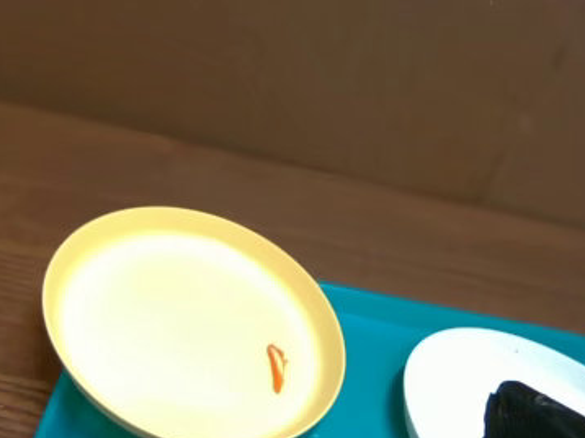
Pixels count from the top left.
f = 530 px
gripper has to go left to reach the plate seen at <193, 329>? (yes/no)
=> yes
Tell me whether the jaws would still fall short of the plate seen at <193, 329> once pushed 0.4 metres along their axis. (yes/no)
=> no
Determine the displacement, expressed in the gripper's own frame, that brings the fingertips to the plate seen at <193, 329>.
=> left: 0.023 metres, down: 0.138 metres, forward: 0.199 metres
